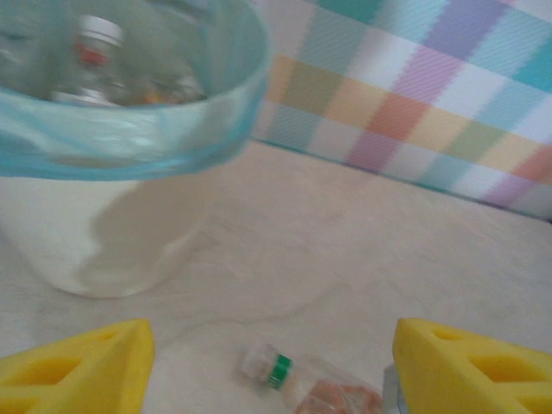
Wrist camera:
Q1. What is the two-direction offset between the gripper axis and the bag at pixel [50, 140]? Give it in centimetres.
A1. Go 11.7 centimetres left and 2.7 centimetres up.

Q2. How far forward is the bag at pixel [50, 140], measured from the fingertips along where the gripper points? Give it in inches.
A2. 4.2 inches ahead.

